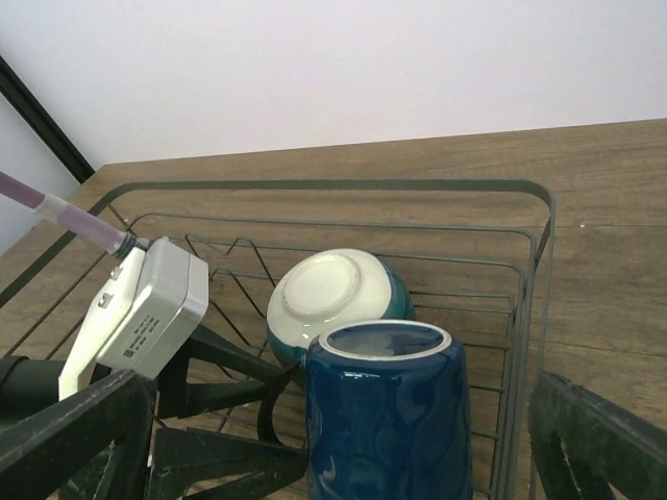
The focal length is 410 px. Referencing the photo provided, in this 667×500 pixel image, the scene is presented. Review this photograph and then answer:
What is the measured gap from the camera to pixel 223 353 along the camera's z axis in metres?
0.226

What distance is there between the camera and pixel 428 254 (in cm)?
38.7

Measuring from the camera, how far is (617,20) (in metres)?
0.381

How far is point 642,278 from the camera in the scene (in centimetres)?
30.6

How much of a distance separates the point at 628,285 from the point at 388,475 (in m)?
0.254

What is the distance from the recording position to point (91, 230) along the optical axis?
0.168m

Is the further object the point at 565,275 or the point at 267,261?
the point at 267,261

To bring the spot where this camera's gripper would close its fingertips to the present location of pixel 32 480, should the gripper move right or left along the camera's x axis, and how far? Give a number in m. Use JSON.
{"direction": "left", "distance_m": 0.047}

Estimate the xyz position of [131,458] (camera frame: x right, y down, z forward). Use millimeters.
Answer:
(-44, 46, 88)

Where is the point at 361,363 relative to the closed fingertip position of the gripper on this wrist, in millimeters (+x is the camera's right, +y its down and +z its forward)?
(11, 13, 74)

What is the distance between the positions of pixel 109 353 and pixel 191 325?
30mm

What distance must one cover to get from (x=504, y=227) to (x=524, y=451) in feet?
0.657

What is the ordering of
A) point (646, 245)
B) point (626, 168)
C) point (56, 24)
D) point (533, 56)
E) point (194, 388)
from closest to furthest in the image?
point (194, 388), point (646, 245), point (626, 168), point (533, 56), point (56, 24)

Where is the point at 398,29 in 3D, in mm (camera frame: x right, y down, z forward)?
(74, -244, 448)

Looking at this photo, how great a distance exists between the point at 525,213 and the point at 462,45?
0.199 m

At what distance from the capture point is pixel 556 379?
3.33 inches

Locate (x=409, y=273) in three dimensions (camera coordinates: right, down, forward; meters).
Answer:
(0.072, 0.022, 0.377)

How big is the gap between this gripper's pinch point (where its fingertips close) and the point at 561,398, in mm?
47

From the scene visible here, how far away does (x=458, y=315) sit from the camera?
0.331 meters

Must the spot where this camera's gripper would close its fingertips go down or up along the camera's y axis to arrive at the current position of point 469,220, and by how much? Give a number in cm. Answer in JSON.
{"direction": "up", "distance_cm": 6.4}

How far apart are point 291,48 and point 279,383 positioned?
42.1 centimetres

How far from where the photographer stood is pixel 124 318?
14.5 centimetres

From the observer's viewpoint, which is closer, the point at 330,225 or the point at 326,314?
the point at 326,314

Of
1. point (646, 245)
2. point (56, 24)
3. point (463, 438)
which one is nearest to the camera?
point (463, 438)

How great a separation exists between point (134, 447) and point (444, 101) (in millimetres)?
495

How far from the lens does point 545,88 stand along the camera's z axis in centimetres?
44.4

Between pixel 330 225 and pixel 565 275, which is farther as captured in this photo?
pixel 330 225
